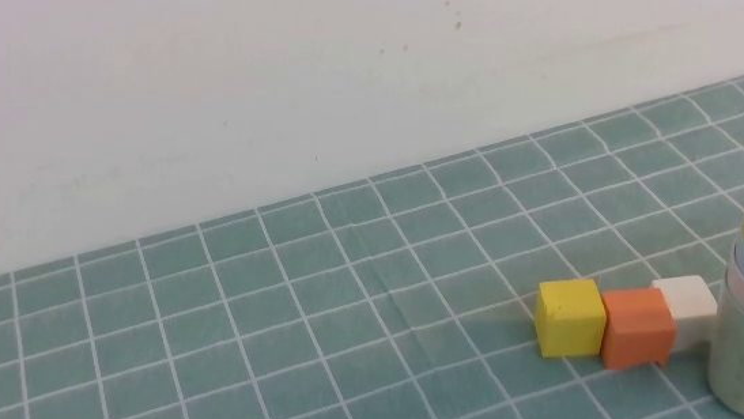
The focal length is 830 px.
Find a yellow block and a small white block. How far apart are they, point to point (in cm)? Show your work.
Yellow block: at (569, 317), depth ~ 51.2 cm
Small white block: at (690, 298), depth ~ 52.5 cm
Offset in the image plane ~ 8.0 cm
Depth offset = 52.5 - 51.2 = 1.3 cm
Straight-line distance = sqrt(offset in the image plane**2 + depth offset**2) = sqrt(8.0**2 + 1.3**2) = 8.1 cm
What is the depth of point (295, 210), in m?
0.666
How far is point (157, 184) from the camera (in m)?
0.630
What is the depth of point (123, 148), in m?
0.602
